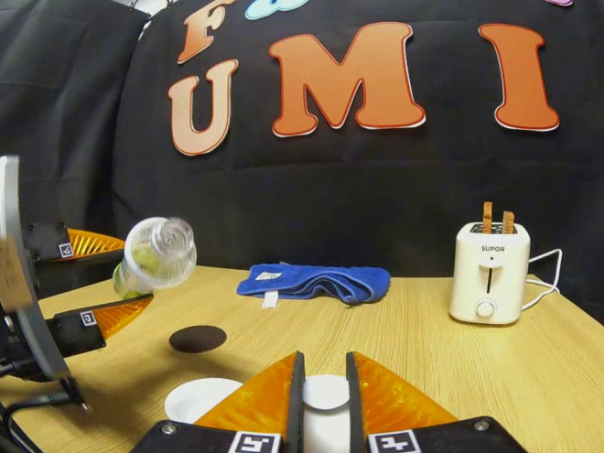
distance camera to pixel (x=155, y=91): 823 mm
spatial distance pixel (x=433, y=75) to the coaster at (x=198, y=339): 682 mm
